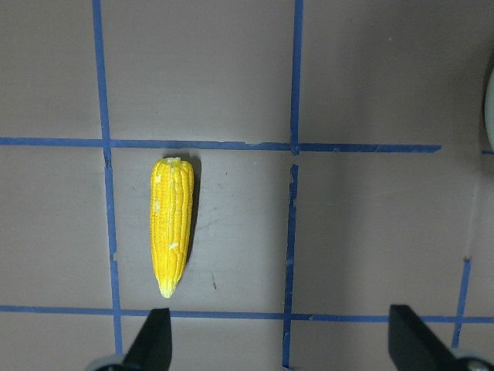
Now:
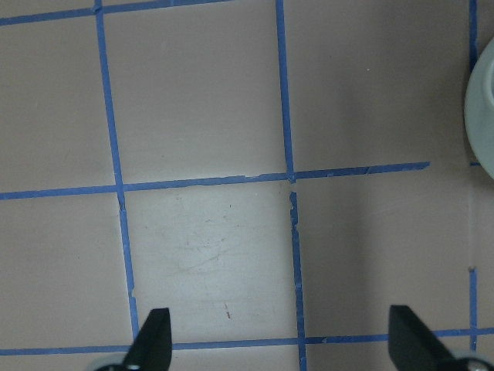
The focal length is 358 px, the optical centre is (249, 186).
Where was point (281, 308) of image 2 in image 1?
[270, 282]
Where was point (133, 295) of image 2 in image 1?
[114, 259]
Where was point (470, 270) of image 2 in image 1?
[465, 259]
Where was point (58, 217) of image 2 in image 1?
[36, 169]
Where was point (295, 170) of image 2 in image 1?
[299, 141]
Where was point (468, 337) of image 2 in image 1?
[453, 324]
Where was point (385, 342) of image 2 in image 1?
[371, 323]
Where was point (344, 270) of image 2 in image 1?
[339, 250]
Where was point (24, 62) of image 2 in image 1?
out of view
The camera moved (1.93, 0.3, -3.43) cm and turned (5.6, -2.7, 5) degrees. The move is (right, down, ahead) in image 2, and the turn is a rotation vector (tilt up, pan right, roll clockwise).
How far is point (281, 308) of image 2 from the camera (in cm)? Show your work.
Same point in image 1: (270, 282)
Lens distortion: small
Without the rotation = (270, 282) rotated by (-5.6, 2.7, -5) degrees = (298, 318)
Parallax in x = 298 - 281 = 17 px
Pixels from centre = 298 - 249 = 49 px
Depth = (focal length * move right - pixels from centre * move ahead) / parallax = (358 * 1.93 - 49 * (-3.43)) / 17 = (690.94 - (-168.07)) / 17 = 859.01 / 17 = 50.5 cm
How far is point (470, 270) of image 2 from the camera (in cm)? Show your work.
Same point in image 1: (465, 259)
Lens distortion: small
Without the rotation = (465, 259) rotated by (-5.6, 2.7, -5) degrees = (502, 278)
Parallax in x = 502 - 470 = 32 px
Pixels from centre = 502 - 249 = 253 px
Depth = (focal length * move right - pixels from centre * move ahead) / parallax = (358 * 1.93 - 253 * (-3.43)) / 32 = (690.94 - (-867.79)) / 32 = 1558.73 / 32 = 48.7 cm
